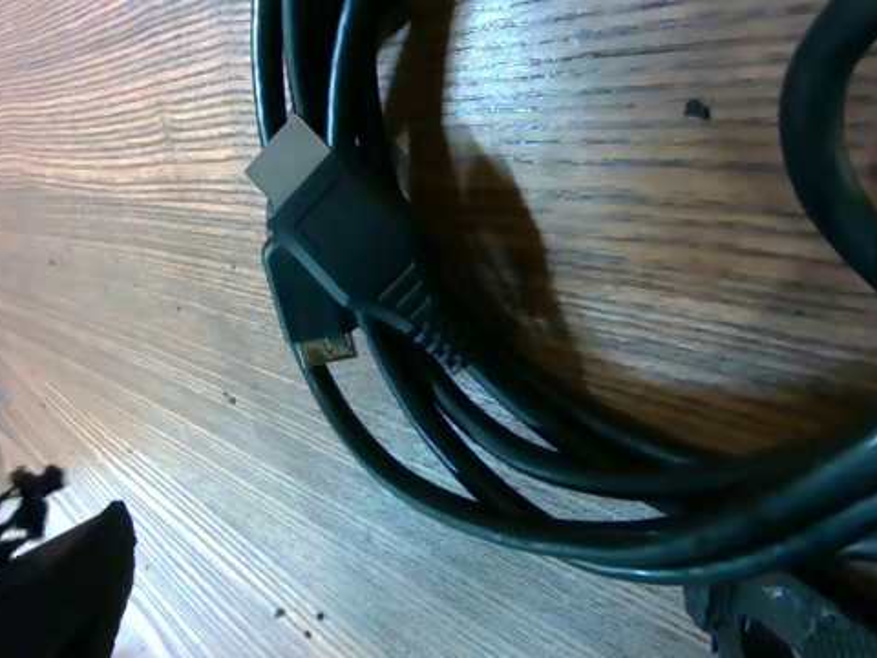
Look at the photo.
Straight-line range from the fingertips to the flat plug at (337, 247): 5.1 centimeters.
